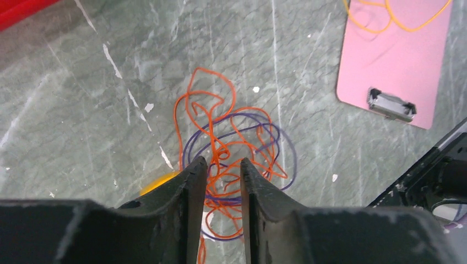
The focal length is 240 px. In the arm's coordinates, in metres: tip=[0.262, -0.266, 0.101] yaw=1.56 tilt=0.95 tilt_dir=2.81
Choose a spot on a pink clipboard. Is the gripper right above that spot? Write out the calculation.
Pink clipboard: pixel (391, 60)
Spot straight below the gripper: (189, 150)
Error right in the picture ~ 0.291 m
Error up in the picture ~ 0.123 m
Picture right, in the arm's axes = (cos(yaw), sin(yaw)) = (cos(1.56), sin(1.56)) = (0.011, 1.000)
Picture up, in the arm's axes = (-sin(yaw), cos(yaw)) = (-1.000, 0.011)
Move = error right * picture right + error up * picture up = 0.291 * (0.011, 1.000) + 0.123 * (-1.000, 0.011) = (-0.120, 0.292) m
Target = tip + move = (0.262, -0.266) + (-0.120, 0.292) = (0.142, 0.026) m
Length of the move = sqrt((-0.120)**2 + 0.292**2) = 0.316 m
Lined up (within 0.02 m)? 0.316 >= 0.02, so no
